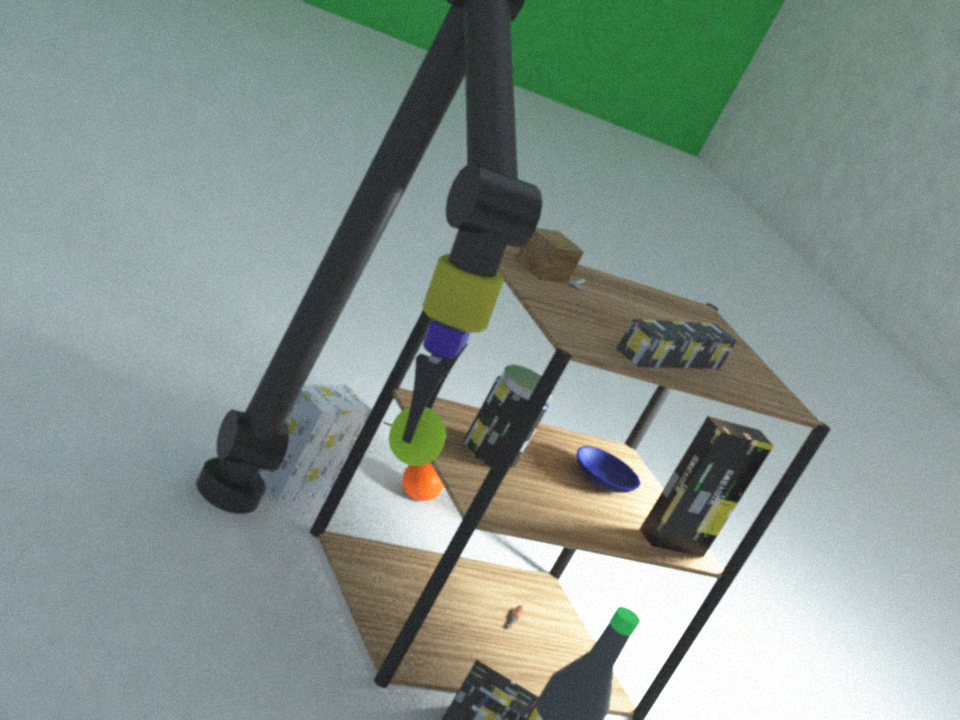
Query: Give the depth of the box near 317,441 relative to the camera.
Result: Around 2.20 m
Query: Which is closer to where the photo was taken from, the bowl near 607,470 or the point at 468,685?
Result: The point at 468,685
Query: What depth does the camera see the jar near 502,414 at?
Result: Around 2.00 m
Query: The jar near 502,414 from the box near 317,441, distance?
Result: Around 0.33 m
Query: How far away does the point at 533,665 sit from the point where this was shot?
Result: Around 2.14 m
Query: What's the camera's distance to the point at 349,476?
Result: Around 2.15 m
